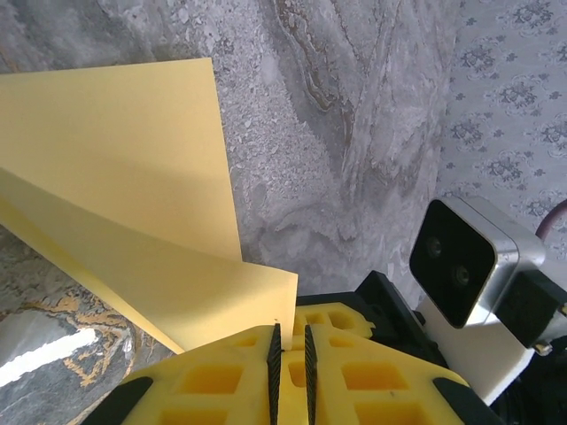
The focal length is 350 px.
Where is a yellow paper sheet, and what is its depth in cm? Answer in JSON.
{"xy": [115, 181], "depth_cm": 9.5}
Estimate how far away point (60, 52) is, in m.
0.08
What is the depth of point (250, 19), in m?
0.13
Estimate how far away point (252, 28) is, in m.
0.14
